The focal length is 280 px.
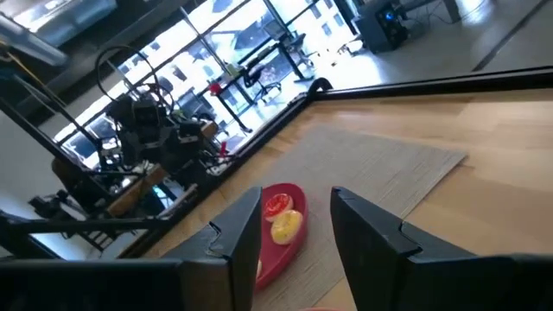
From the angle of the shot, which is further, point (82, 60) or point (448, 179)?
point (82, 60)

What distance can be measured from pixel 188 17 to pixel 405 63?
3.03 m

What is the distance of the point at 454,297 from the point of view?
0.04 m

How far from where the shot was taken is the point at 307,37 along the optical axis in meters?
4.50

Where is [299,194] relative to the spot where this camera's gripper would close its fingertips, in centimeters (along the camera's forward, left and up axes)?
(30.5, -2.7, -3.9)

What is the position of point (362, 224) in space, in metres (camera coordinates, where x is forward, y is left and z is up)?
(0.078, -0.024, -0.019)

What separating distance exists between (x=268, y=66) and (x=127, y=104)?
160.89 inches

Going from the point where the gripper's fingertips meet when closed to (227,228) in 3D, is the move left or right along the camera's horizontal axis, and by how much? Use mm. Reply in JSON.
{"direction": "left", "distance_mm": 22}

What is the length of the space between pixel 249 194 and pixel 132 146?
47.2 cm

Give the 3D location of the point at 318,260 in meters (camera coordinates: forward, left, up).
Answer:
(0.319, -0.050, -0.119)

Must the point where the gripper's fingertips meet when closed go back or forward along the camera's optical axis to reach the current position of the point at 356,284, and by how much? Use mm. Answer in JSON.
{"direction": "back", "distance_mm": 25}

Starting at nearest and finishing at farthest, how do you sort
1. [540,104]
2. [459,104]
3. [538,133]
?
[538,133], [540,104], [459,104]

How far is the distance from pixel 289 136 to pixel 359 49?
4491 millimetres

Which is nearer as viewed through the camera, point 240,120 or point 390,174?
point 390,174

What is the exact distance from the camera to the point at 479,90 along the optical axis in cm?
38.2

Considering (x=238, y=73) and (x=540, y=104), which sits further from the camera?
(x=238, y=73)

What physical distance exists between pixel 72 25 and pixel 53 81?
771 mm

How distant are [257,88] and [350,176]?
4.17 m

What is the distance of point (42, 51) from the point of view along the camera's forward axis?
3.27m

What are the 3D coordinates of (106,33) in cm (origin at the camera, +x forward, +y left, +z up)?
(378.6, 228.1, 167.1)

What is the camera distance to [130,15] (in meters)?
3.84

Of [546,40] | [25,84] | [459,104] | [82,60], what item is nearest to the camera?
[459,104]

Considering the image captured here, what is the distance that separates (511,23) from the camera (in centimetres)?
248.3

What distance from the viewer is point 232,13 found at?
422.0 centimetres

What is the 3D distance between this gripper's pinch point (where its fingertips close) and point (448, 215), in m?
0.22

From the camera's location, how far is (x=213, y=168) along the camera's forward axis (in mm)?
735

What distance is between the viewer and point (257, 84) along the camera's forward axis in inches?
173.37
